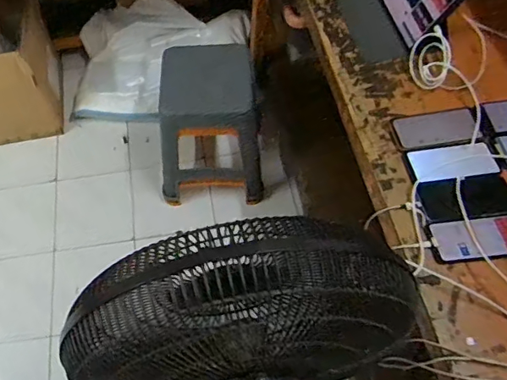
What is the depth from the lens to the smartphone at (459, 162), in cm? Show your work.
Opposite edges: (410, 167), (493, 157)
Real span across the line of sight ≈ 16.2 cm
Span in pixels = √((493 - 410)² + (167 - 157)²) = 84 px
Focal length ≈ 490 px
Depth = focal length · real span / span in pixels = 490 · 16.2 / 84 = 94.5 cm
